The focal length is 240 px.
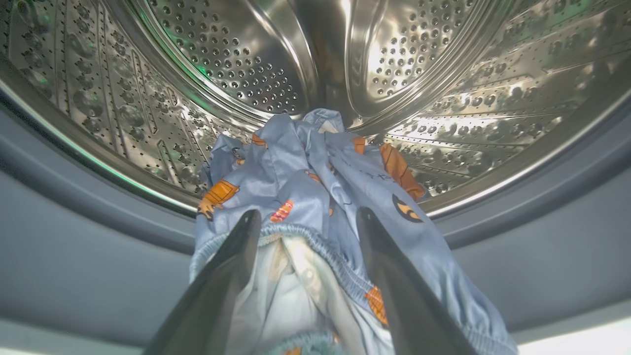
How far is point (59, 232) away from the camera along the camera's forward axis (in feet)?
0.330

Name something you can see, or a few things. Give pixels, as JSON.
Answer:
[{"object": "steel drum", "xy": [276, 59]}, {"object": "grey gasket", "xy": [74, 216]}, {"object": "clothes", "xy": [305, 183]}]

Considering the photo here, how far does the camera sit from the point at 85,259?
0.346 ft

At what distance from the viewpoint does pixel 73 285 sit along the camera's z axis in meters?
0.095

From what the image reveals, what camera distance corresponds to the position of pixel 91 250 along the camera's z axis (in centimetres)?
11.1
